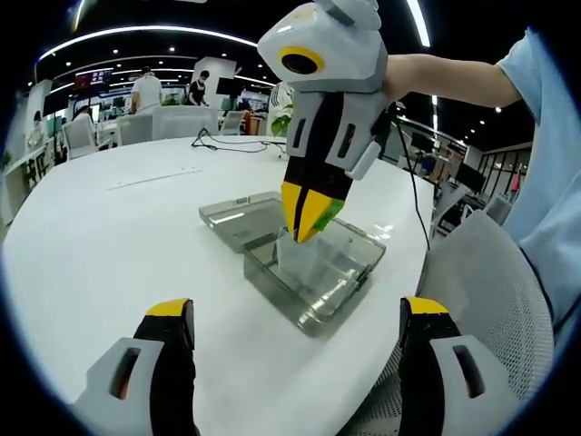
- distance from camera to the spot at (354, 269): 26.6 cm.
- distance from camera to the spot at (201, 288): 18.4 cm.
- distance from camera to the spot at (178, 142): 76.9 cm.
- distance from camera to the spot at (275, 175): 55.9 cm.
